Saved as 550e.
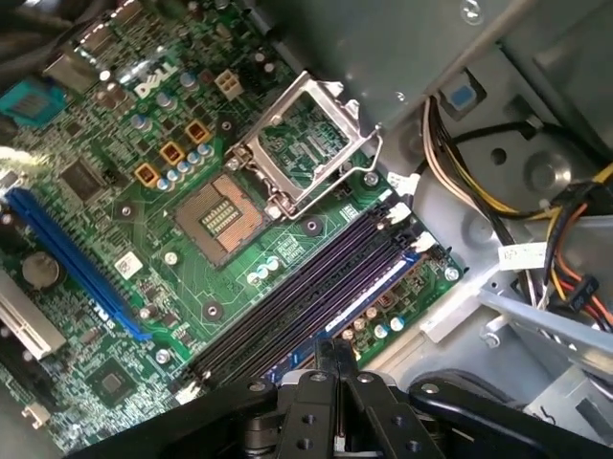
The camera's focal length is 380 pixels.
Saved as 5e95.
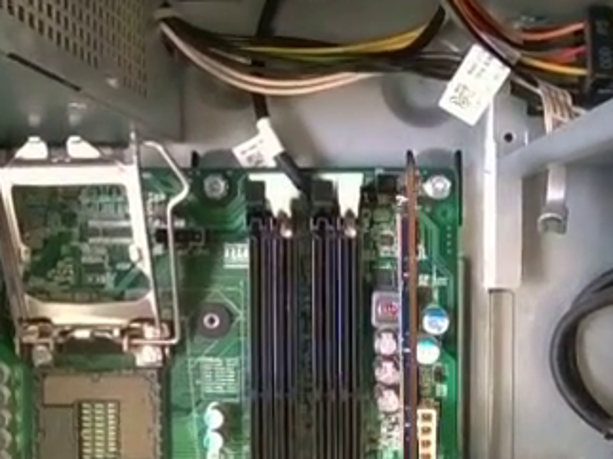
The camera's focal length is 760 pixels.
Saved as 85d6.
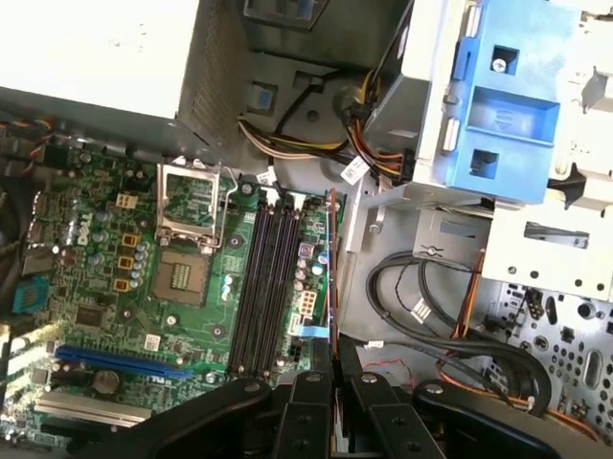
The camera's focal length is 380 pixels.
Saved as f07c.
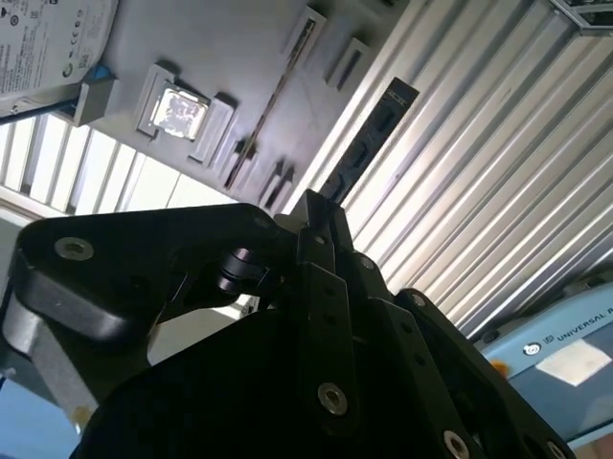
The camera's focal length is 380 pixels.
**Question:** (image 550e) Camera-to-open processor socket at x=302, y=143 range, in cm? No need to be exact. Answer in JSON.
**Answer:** {"answer_cm": 22}

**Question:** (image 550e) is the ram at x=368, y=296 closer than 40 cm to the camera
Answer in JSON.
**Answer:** {"answer": true}

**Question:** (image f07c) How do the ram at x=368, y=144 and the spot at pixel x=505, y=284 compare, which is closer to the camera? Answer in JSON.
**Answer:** {"answer": "ram at x=368, y=144"}

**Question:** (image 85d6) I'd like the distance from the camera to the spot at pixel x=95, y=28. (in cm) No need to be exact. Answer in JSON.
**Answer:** {"answer_cm": 16}

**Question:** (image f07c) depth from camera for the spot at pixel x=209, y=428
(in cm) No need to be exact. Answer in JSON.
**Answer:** {"answer_cm": 6}

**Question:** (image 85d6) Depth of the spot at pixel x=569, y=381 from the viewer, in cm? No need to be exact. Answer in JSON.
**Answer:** {"answer_cm": 23}

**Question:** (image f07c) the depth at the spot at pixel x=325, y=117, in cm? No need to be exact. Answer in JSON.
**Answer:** {"answer_cm": 29}

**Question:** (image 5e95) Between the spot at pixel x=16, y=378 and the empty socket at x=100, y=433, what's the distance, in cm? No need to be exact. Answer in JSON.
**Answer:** {"answer_cm": 3}

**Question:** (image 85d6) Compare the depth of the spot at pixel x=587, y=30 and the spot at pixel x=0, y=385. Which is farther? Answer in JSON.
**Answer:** {"answer": "spot at pixel x=0, y=385"}

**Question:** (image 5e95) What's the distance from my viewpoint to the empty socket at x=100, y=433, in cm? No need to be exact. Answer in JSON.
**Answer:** {"answer_cm": 25}

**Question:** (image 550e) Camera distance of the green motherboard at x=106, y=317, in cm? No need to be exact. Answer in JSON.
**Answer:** {"answer_cm": 22}

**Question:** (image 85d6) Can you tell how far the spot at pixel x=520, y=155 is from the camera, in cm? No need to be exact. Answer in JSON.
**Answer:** {"answer_cm": 15}

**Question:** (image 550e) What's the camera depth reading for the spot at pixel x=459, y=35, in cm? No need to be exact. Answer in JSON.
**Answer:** {"answer_cm": 10}

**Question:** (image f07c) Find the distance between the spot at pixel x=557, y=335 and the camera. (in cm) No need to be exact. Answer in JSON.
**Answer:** {"answer_cm": 35}

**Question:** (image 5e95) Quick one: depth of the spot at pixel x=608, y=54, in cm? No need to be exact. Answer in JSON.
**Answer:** {"answer_cm": 21}

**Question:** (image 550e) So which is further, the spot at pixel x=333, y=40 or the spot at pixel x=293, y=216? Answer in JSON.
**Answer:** {"answer": "spot at pixel x=293, y=216"}

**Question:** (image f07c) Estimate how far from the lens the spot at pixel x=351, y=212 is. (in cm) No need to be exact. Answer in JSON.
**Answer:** {"answer_cm": 34}

